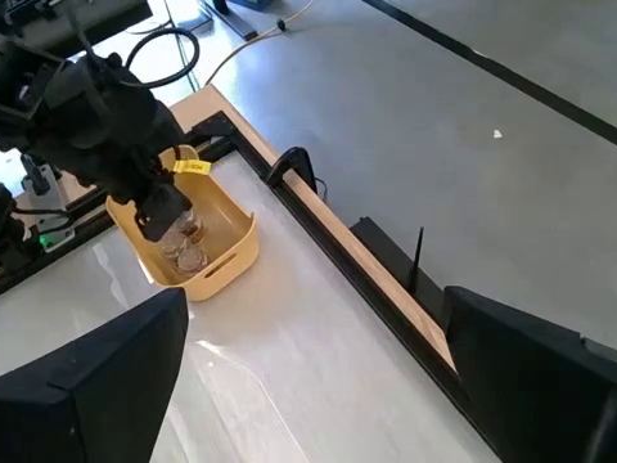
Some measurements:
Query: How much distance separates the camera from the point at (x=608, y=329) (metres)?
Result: 1.270
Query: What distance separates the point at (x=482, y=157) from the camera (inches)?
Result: 65.8
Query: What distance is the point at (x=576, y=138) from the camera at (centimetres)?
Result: 165.0
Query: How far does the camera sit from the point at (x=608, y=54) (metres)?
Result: 1.856
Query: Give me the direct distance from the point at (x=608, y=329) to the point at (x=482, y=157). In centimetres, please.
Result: 72.6
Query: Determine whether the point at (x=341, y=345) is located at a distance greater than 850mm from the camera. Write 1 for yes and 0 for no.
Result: 0
